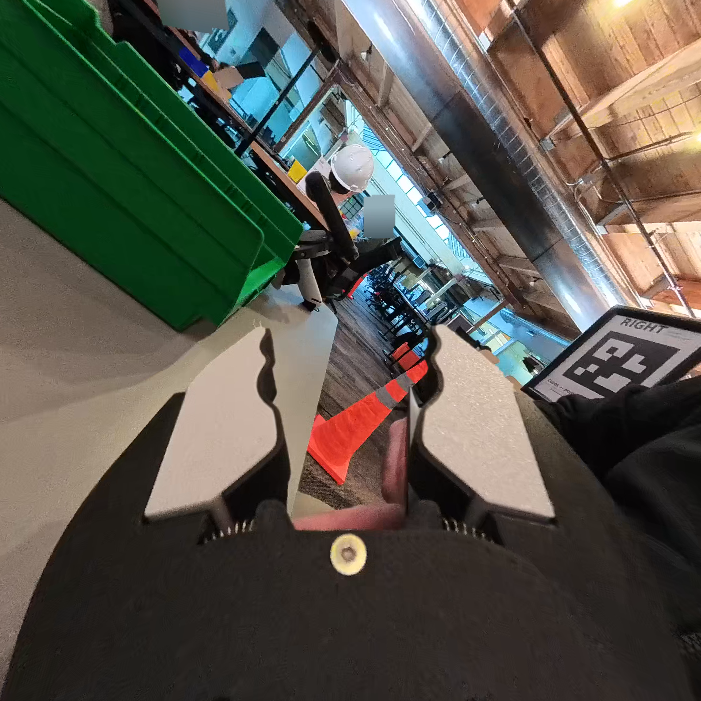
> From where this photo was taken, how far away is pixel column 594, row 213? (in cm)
370.9
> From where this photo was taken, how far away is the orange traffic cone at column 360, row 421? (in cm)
139.8
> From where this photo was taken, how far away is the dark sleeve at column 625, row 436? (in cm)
33.6
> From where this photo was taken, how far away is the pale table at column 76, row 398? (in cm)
13.8
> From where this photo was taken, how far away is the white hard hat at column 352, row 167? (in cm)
142.1
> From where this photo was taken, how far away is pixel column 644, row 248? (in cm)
367.5
